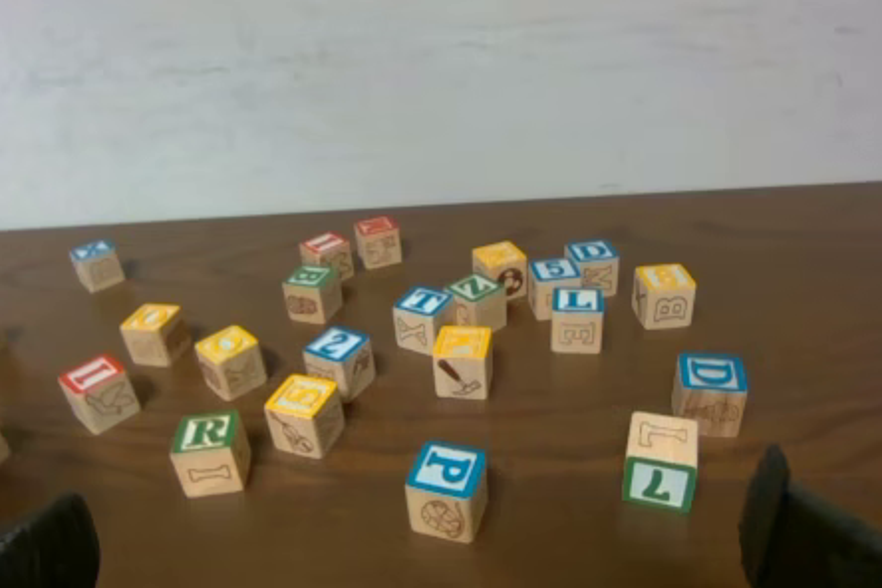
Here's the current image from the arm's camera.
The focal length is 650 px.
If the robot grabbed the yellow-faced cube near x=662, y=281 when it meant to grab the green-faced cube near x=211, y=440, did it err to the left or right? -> right
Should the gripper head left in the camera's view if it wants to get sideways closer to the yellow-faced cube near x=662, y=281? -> no
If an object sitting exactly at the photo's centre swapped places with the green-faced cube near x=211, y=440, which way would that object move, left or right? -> left
